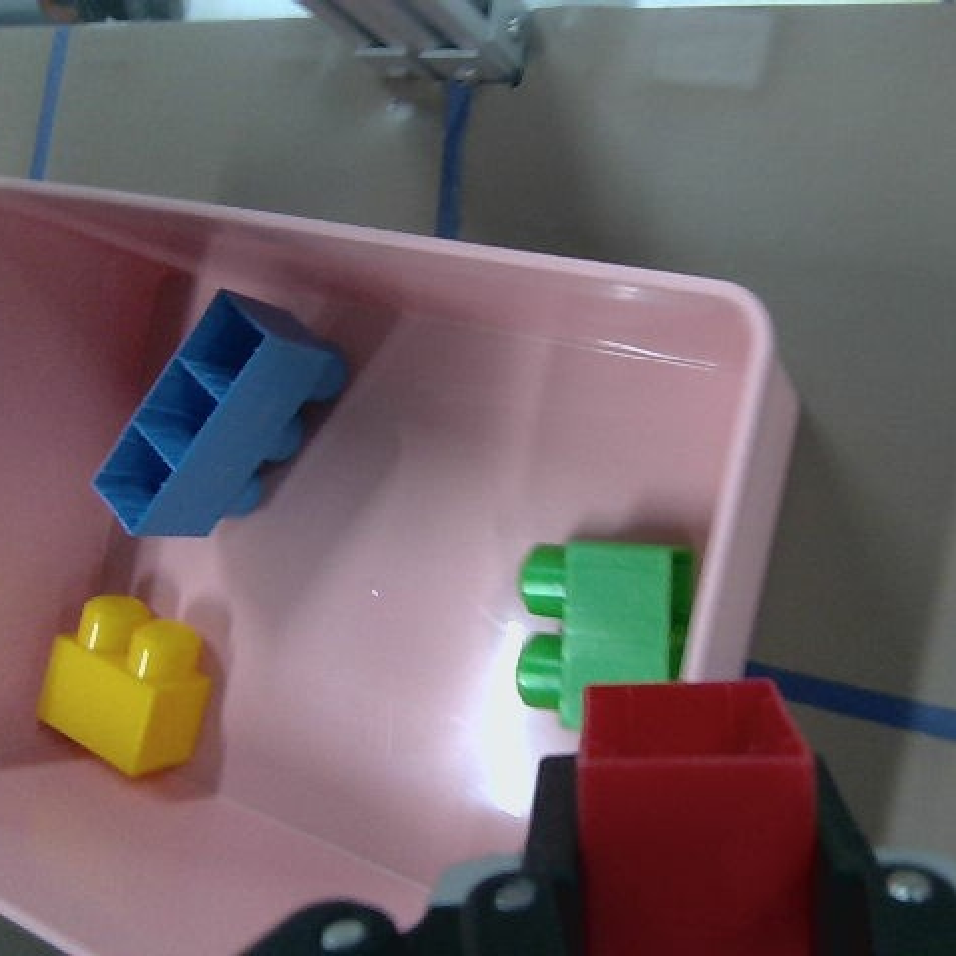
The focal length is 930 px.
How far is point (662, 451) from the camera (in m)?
0.338
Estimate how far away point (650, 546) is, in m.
0.312
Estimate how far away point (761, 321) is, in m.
0.223
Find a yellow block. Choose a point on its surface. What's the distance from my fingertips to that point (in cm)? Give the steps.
Where the fingertips would meet: pixel (681, 811), depth ≈ 16.0 cm
Yellow block: pixel (124, 688), depth ≈ 38.2 cm
Forward = object depth - fingertip depth = 38.2 - 16.0 = 22.2 cm
Right of the fingertips ≈ -21.4 cm
Down from the fingertips ≈ 2.9 cm
Distance = √(forward² + right² + down²) = √(22.2² + (-21.4)² + 2.9²) = 31.0 cm
